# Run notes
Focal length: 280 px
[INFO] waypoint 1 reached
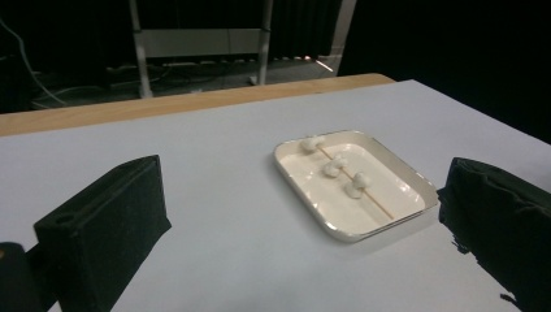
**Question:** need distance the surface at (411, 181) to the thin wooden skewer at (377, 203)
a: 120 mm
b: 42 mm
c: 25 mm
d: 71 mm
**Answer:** d

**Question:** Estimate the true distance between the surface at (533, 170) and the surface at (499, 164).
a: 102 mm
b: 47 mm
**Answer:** b

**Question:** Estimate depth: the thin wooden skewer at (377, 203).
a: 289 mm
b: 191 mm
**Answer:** a

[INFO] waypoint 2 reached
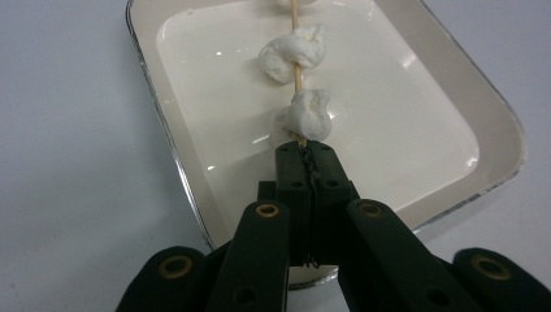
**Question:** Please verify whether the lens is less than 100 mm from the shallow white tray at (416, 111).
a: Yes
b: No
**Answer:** b

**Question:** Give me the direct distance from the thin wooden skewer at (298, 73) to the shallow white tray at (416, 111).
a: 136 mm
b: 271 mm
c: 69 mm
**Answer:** c

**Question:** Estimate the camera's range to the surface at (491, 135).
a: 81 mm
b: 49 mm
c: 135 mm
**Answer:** c

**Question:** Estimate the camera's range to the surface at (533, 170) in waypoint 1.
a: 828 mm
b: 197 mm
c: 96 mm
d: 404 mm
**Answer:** d

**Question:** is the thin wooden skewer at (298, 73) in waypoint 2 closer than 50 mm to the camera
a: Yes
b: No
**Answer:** b

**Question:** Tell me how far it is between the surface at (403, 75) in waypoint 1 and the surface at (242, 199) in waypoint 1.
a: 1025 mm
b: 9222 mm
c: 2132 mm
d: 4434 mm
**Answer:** a

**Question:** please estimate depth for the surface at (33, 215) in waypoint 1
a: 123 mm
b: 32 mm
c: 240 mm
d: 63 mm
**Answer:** c

